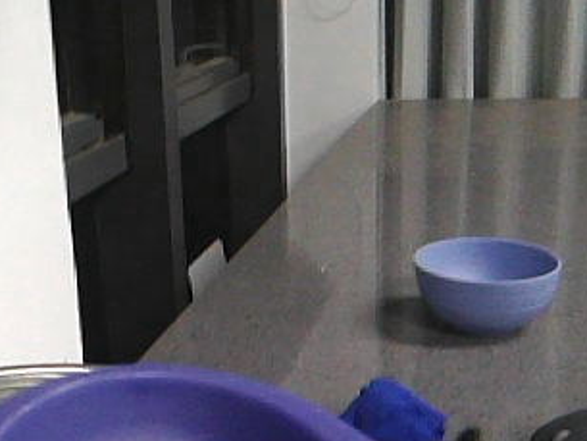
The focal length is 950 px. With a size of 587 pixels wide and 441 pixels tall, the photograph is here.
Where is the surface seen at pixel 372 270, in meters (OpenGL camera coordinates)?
(0.098, -0.063, -1.207)

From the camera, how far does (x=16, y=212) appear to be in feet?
2.267

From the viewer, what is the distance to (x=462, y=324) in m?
0.989

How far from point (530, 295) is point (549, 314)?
0.107 meters

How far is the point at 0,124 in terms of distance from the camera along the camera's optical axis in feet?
2.176

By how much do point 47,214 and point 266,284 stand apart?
462mm

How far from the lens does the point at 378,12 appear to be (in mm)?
2473

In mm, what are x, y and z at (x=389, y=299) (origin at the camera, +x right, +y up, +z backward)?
(110, -91, -1108)

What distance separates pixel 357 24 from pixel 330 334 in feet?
5.250

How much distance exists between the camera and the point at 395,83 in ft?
8.393

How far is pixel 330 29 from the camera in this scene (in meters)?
2.488

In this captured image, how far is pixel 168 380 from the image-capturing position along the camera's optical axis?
119mm

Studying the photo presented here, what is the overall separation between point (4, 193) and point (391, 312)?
1.710 ft

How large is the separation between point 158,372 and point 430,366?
0.832m

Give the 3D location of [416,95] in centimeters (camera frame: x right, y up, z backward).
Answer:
(32.1, 32.9, -255.1)

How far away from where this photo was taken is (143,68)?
164.6 cm

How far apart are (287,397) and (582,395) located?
801mm

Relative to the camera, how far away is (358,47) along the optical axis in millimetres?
2496
